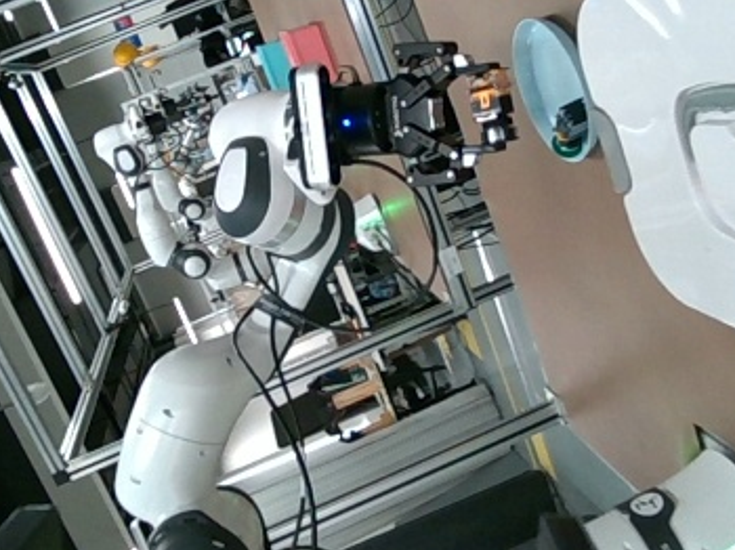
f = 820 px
depth difference (the surface at x=521, y=246 farther than the surface at x=610, y=225): 412 millimetres.
measured depth of the surface at x=593, y=284: 1166 millimetres.
the blue plate at x=540, y=76 camera distance: 1028 millimetres.
which farther the surface at x=616, y=357 vs the surface at x=500, y=82: The surface at x=616, y=357.
measured depth of the surface at x=261, y=116: 742 millimetres.
estimated depth of the surface at x=295, y=34: 2611 millimetres.
real distance the surface at x=616, y=357 to the blue plate at x=540, y=76: 438 millimetres.
3D dist the surface at x=593, y=284 to the surface at x=261, y=116: 618 millimetres.
